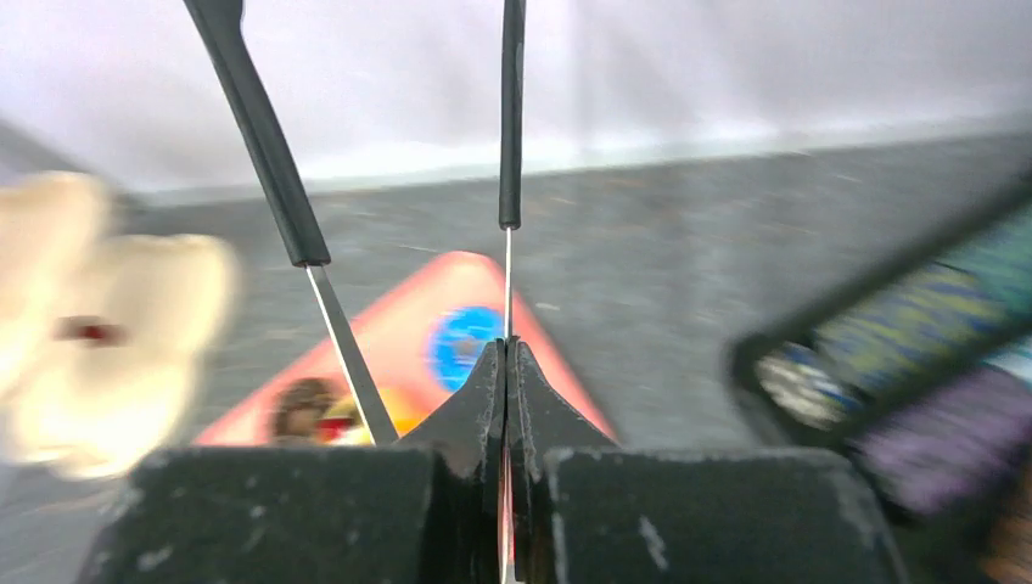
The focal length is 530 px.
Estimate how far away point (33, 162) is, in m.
0.613
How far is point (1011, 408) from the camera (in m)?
0.220
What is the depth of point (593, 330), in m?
0.370
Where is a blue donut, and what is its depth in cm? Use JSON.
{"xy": [471, 327], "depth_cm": 36.7}
